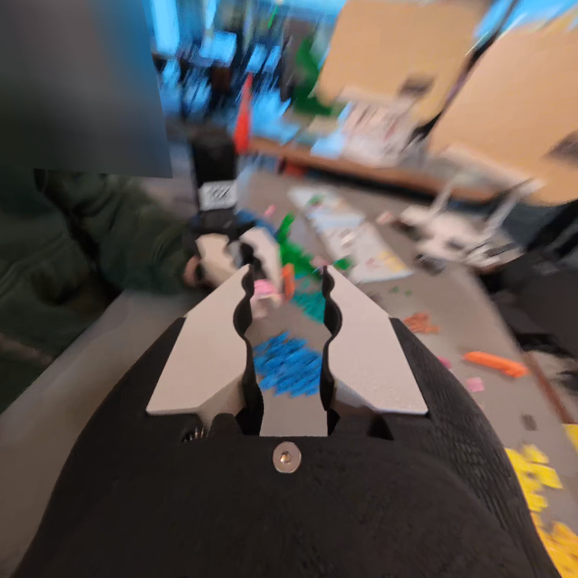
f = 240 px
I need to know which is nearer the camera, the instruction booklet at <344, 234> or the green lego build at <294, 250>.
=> green lego build
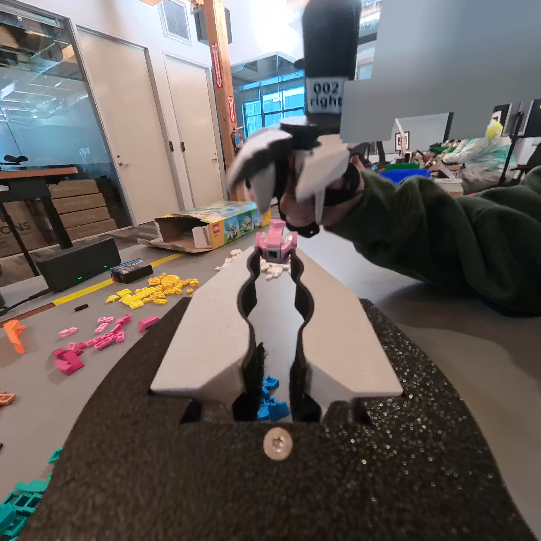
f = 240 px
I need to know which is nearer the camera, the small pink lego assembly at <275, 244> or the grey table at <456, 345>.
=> small pink lego assembly
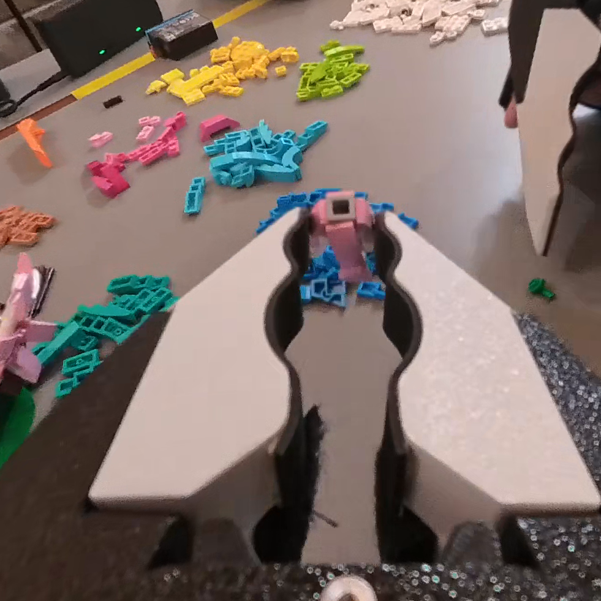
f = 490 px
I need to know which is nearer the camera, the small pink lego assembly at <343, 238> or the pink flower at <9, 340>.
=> small pink lego assembly
